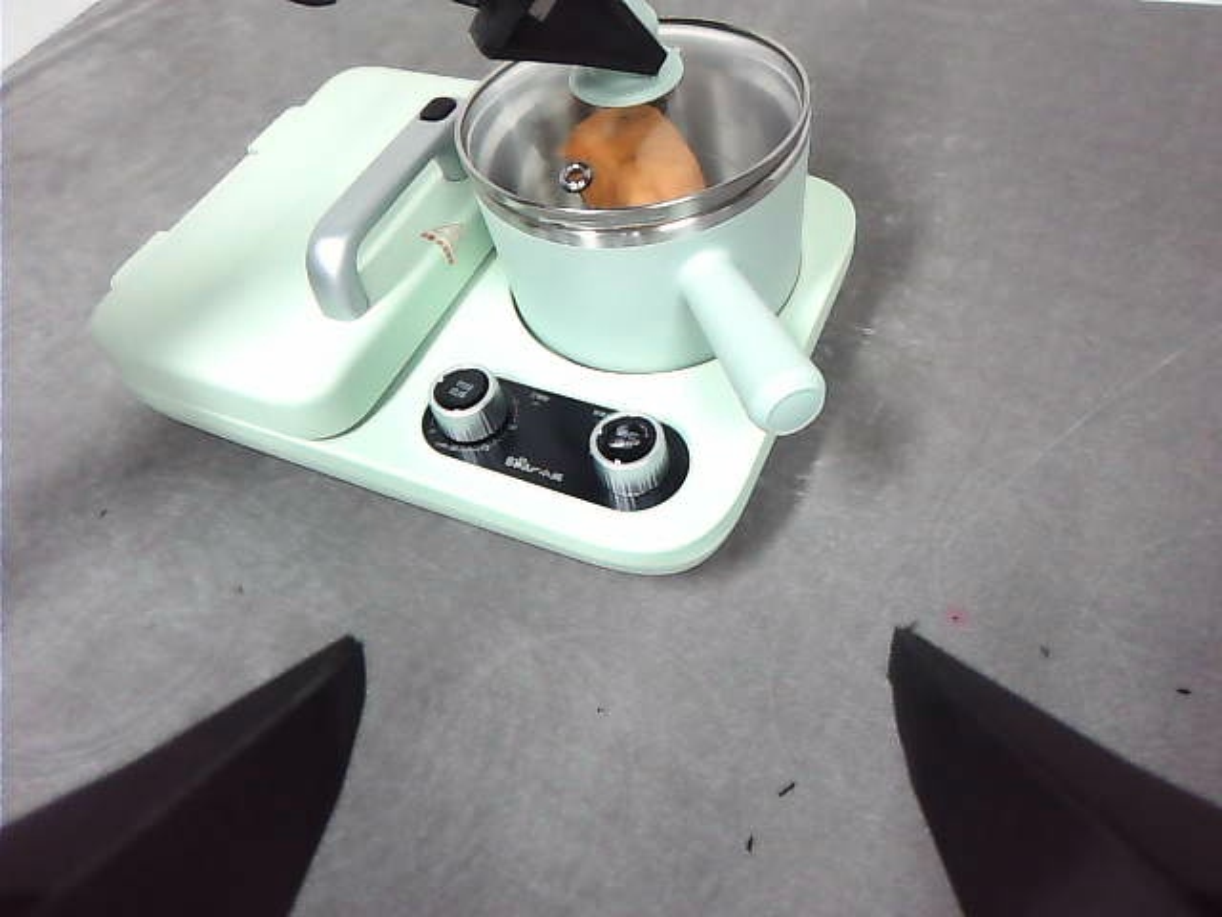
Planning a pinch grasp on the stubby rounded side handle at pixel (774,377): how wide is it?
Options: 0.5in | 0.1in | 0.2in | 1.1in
1.1in
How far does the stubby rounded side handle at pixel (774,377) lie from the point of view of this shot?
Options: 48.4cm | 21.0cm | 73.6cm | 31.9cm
31.9cm
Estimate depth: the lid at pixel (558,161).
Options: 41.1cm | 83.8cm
41.1cm
